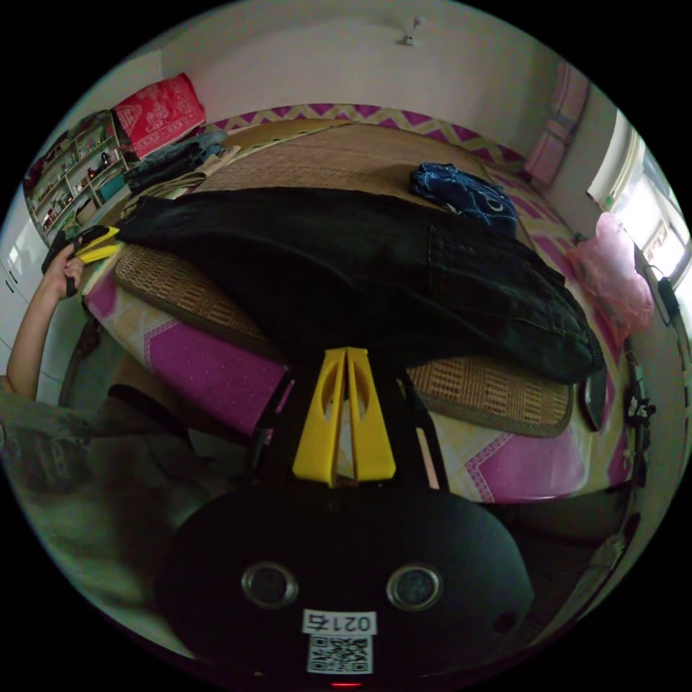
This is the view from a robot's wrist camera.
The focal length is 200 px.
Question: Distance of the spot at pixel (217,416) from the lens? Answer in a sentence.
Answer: I'd estimate 20.3cm.

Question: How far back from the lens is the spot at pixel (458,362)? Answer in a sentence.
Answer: That's 23.2cm.

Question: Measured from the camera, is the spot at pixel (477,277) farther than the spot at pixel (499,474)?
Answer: yes

